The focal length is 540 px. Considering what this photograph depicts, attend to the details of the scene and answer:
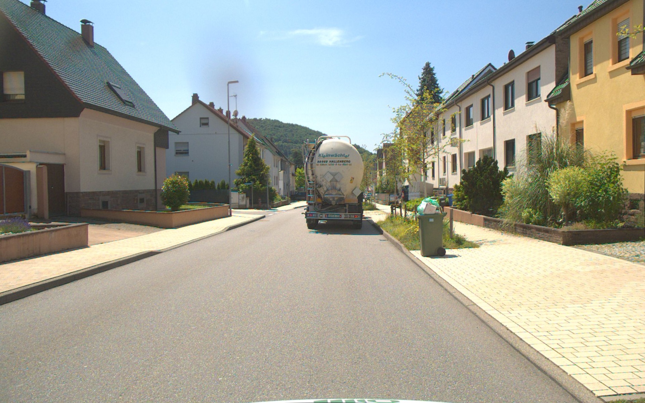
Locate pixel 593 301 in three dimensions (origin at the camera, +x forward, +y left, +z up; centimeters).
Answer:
(738, -361, -134)

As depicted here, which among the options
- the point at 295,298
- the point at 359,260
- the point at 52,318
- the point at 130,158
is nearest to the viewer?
the point at 52,318

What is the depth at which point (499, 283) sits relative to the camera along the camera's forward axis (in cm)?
915

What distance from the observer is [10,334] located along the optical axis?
6063 mm

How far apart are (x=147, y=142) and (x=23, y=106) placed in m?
7.93

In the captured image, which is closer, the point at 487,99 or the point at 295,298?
the point at 295,298

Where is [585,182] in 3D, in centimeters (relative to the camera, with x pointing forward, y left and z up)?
(1484, -705, 40)

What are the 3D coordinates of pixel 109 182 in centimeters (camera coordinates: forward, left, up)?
(2500, 1006, 71)

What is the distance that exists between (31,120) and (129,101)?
6.63m

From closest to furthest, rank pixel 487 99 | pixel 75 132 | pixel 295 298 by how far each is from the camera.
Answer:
pixel 295 298 → pixel 75 132 → pixel 487 99

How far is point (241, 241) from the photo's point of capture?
1821 centimetres

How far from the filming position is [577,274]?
31.8 ft

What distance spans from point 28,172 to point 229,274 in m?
12.8

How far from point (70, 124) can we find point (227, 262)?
1380 centimetres

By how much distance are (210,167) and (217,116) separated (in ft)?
16.7

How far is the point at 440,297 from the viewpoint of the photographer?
846cm

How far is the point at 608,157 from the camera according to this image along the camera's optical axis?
17646mm

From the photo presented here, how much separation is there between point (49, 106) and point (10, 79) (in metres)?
2.20

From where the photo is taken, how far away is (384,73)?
17550 millimetres

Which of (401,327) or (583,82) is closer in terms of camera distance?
(401,327)

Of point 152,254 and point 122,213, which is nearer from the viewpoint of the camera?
point 152,254

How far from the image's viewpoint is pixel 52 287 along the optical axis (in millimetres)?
8790

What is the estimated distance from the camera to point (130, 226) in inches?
831
